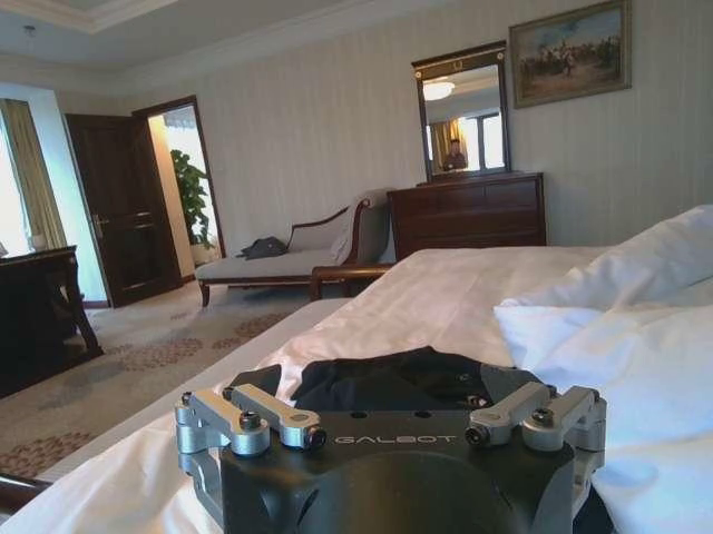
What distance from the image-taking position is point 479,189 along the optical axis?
309.1 cm

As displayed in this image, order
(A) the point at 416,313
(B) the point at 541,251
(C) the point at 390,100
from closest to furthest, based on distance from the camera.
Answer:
(A) the point at 416,313
(B) the point at 541,251
(C) the point at 390,100

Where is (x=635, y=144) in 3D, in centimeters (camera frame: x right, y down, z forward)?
(193.2, -88.7, 303.1)

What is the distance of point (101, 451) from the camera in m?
0.991

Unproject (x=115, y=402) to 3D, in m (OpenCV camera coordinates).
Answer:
(-1.253, 0.678, 2.261)

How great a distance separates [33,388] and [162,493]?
8.652 ft

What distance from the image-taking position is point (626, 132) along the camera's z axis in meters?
3.035

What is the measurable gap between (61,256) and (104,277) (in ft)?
5.000

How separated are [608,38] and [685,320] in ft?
10.950

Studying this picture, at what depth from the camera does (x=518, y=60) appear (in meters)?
3.176

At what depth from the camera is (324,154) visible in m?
3.901

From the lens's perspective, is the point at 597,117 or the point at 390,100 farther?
the point at 390,100

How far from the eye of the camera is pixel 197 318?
3580 millimetres

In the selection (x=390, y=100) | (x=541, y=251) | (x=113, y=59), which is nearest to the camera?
(x=541, y=251)

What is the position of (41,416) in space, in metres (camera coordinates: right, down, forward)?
(-1.597, 0.737, 2.208)

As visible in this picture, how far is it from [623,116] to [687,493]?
3377 mm

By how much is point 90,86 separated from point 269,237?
2285 mm

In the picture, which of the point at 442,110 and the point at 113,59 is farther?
the point at 113,59

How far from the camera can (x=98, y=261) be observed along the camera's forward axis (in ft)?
13.687

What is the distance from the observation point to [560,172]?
127.89 inches

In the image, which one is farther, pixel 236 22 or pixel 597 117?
pixel 236 22

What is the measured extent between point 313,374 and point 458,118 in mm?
3135

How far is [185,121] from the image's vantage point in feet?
14.696
